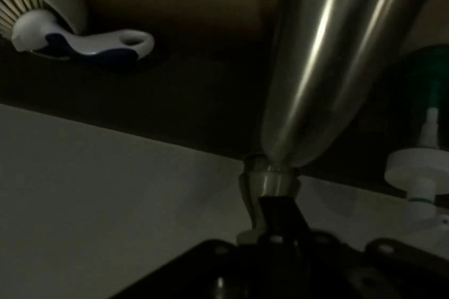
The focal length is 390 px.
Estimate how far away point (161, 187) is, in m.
0.44
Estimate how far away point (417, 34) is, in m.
0.33
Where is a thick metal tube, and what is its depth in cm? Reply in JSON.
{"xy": [344, 27], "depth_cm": 12.0}
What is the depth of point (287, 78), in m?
0.14
